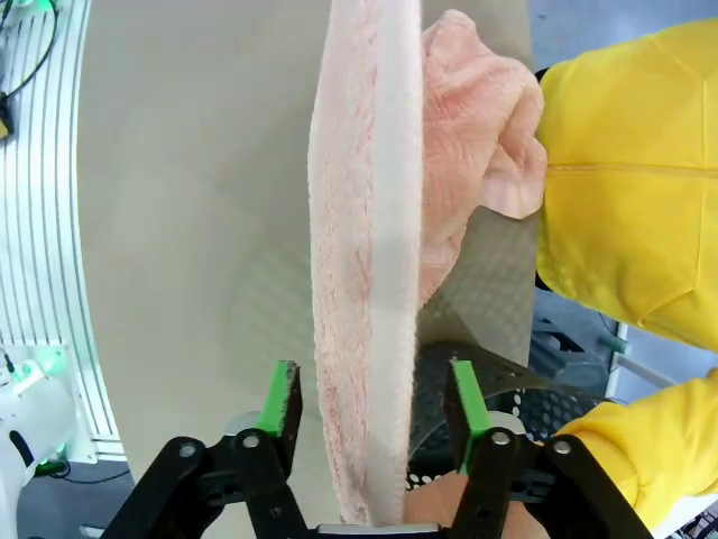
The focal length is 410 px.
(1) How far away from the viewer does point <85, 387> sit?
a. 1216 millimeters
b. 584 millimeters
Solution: b
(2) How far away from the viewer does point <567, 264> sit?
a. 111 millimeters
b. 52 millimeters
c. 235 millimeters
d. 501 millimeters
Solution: d
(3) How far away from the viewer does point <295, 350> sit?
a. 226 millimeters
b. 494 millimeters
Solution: b
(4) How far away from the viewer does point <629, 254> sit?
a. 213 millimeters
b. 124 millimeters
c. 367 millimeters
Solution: c
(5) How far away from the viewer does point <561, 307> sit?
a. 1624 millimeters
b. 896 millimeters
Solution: a
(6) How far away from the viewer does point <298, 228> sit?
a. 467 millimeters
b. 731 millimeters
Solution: a
